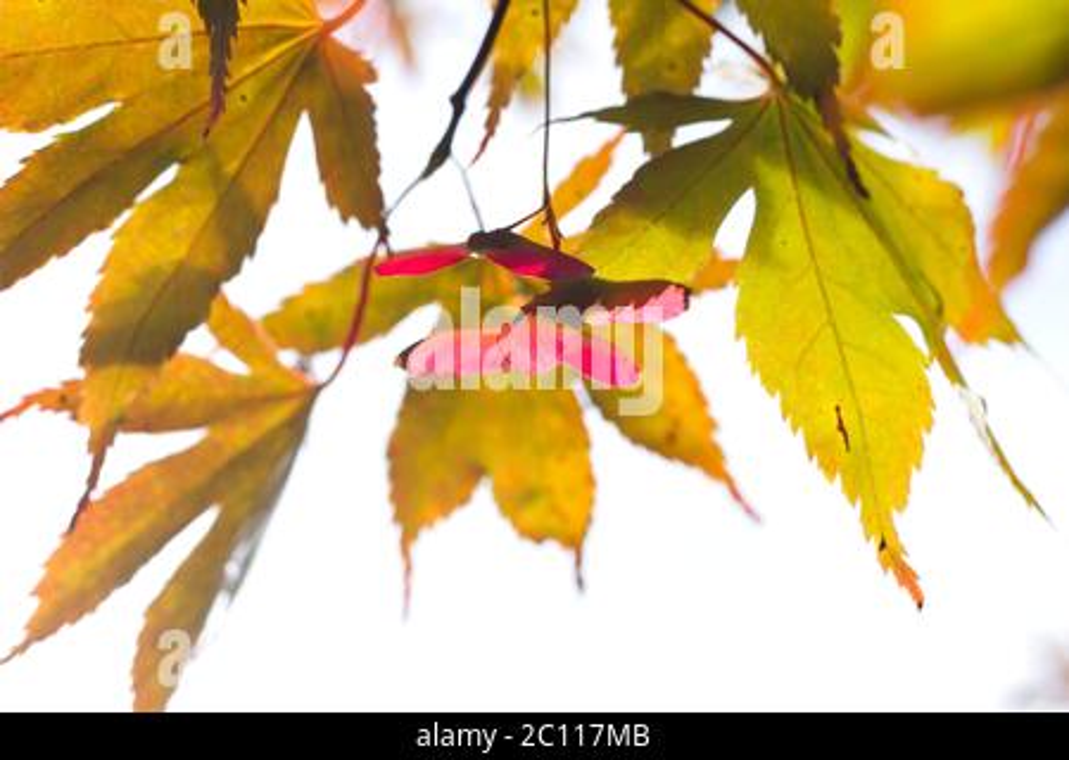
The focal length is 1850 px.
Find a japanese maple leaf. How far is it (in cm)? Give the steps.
Pixel: (818, 281)
Edges: (661, 96), (1036, 504)
Span in the image = √((1036 − 661)² + (504 − 96)²) = 554 px
Physical span ≈ 8.3 cm
Depth = focal length × physical span ÷ span in the image = 1850 × 8.3 ÷ 554 = 27.7 cm
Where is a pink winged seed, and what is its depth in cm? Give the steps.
Pixel: (521, 355)
Edges: (402, 355), (637, 366)
Span in the image = √((637 − 402)² + (366 − 355)²) = 235 px
Physical span ≈ 3.2 cm
Depth = focal length × physical span ÷ span in the image = 1850 × 3.2 ÷ 235 = 25.2 cm
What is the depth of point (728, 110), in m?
0.281
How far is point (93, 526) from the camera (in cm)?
30.2
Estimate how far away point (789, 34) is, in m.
0.252
